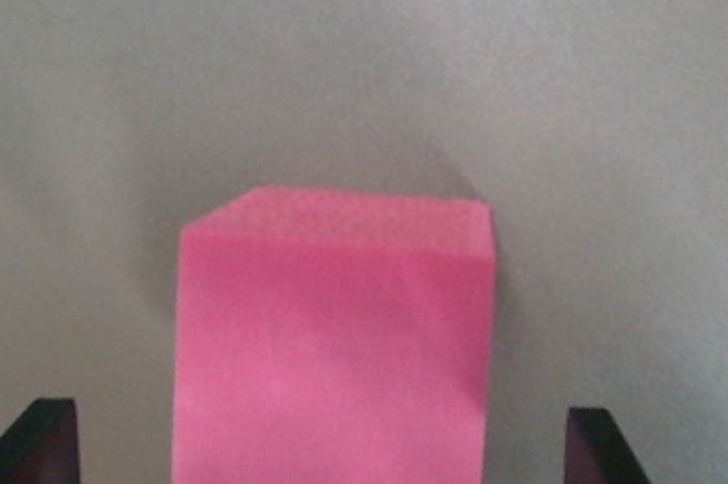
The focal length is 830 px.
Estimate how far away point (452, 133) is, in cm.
21.0
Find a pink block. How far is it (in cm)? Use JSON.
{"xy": [332, 307], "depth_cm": 15.4}
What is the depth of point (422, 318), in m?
0.153
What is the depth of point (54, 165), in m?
0.222
